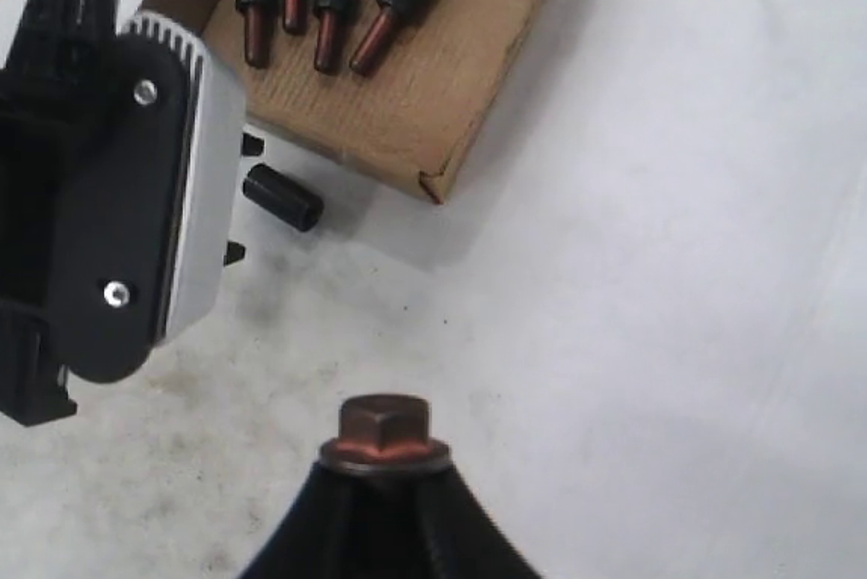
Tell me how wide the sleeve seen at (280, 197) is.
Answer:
Roughly 1.8 centimeters.
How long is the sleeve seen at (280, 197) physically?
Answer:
Looks like 3.8 centimeters.
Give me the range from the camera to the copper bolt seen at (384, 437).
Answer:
10.6 centimeters or so.
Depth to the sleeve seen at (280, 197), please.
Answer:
I'd say 32.5 centimeters.
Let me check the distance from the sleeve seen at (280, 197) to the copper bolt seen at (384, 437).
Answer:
It's about 23.3 centimeters.
